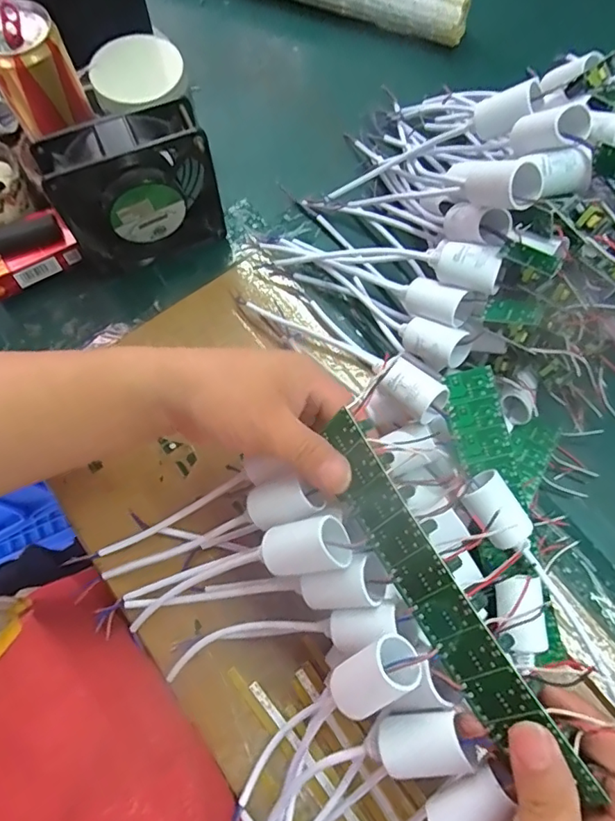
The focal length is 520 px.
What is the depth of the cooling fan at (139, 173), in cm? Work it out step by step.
Endpoints: (45, 195), (207, 138)
True size ≈ 14.0 cm
Size in pixels = √((207 − 45)² + (195 − 138)²) = 172 px
Distance = focal length × true size ÷ size in pixels = 520 × 14.0 ÷ 172 = 42.3 cm
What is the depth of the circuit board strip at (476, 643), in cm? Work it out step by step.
Endpoints: (325, 426), (583, 812)
True size ≈ 22.9 cm
Size in pixels = √((583 − 325)² + (812 − 426)²) = 464 px
Distance = focal length × true size ÷ size in pixels = 520 × 22.9 ÷ 464 = 25.7 cm
